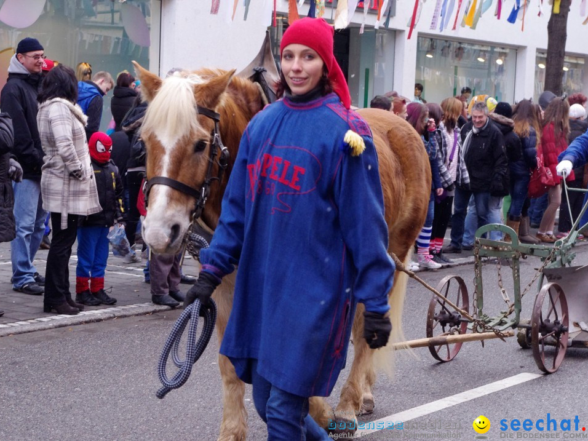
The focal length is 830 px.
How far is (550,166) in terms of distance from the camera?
39.8ft

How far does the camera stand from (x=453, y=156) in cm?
1063

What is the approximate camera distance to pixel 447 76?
19.8 meters

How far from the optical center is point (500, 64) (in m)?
21.3

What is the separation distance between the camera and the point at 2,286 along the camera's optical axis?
8121 millimetres

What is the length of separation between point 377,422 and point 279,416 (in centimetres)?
173

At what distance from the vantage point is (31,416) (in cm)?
472

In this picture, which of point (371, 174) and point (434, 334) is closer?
point (371, 174)

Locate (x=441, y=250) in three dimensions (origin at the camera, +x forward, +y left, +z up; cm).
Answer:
(1101, -195, -40)

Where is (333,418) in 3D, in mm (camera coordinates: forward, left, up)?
(4405, -209, -1045)

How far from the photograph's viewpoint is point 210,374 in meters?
5.56

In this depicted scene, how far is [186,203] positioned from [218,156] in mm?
348

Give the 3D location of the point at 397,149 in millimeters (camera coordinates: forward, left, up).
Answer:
(5204, -641, 444)

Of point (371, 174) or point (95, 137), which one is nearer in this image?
point (371, 174)

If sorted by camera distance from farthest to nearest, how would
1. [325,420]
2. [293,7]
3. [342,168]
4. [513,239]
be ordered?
[293,7] → [513,239] → [325,420] → [342,168]

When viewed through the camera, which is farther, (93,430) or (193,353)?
(93,430)

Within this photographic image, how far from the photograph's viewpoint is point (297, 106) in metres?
3.18

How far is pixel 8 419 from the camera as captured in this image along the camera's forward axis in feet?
15.3

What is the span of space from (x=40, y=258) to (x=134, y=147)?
5.50 meters

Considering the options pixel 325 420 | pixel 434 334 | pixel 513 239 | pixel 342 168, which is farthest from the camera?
pixel 434 334

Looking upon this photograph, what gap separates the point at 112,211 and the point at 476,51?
587 inches

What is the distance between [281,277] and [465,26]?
1710 cm

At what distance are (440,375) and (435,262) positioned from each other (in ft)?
15.3
